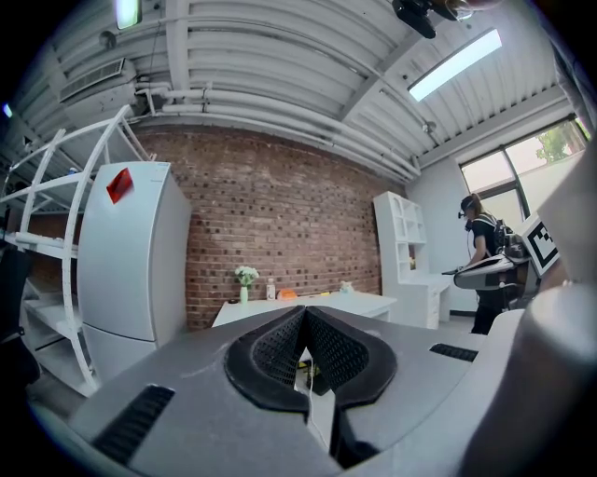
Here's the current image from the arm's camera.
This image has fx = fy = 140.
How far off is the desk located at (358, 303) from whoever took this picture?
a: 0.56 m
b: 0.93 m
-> b
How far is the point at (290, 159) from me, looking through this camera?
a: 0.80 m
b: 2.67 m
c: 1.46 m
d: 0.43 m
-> c
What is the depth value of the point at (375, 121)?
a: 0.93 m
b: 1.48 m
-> b
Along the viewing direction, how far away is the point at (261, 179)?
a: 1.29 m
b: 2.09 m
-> a
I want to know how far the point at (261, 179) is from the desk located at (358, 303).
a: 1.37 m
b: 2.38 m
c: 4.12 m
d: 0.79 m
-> a
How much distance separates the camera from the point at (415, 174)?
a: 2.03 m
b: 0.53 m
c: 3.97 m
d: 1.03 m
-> a
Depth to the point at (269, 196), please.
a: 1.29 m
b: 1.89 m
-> a
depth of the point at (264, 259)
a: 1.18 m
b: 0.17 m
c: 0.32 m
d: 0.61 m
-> a
